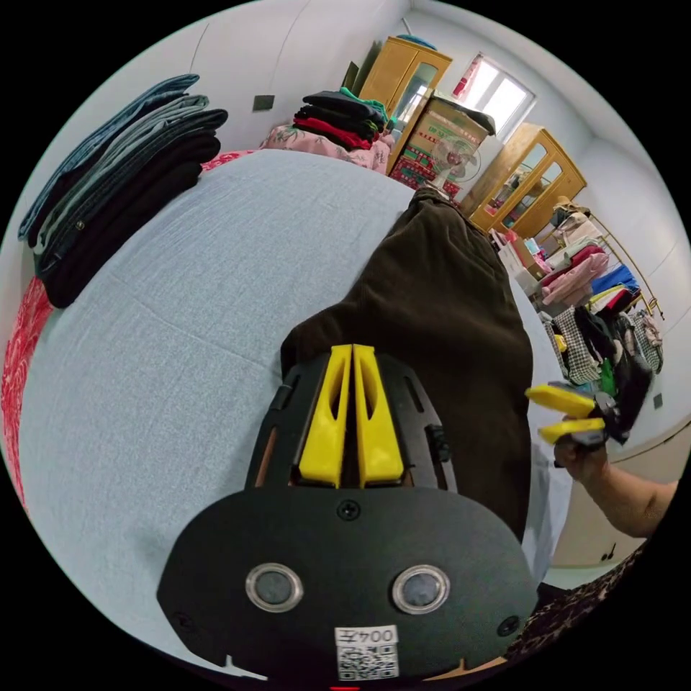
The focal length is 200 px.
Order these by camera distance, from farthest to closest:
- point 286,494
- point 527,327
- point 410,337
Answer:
point 527,327, point 410,337, point 286,494

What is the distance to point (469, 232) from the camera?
263mm

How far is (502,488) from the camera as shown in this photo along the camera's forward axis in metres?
0.16

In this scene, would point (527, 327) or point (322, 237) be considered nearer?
point (322, 237)

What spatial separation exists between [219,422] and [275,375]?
2.26 inches

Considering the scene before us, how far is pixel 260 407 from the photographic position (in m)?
0.14

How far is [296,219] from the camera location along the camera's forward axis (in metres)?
0.23

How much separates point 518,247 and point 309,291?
2.35 metres

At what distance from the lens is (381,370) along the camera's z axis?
101 millimetres

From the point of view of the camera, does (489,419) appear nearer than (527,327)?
Yes

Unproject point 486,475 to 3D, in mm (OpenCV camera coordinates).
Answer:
(151, 135, 167)

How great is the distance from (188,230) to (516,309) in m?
0.49

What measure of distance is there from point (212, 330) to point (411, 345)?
0.18 meters

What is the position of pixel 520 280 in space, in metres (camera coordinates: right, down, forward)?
(1.619, -0.673, 1.428)

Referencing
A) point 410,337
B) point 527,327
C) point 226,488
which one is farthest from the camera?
point 527,327

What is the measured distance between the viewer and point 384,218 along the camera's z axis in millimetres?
295

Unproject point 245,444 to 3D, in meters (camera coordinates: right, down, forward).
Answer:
(-0.075, 0.068, 0.129)

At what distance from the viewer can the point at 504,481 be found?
164 mm

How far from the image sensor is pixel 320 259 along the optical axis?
0.697 feet

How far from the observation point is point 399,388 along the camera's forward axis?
90mm

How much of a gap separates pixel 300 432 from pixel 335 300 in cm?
14.8

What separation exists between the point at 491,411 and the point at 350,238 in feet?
0.90

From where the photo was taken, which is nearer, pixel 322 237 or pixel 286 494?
pixel 286 494
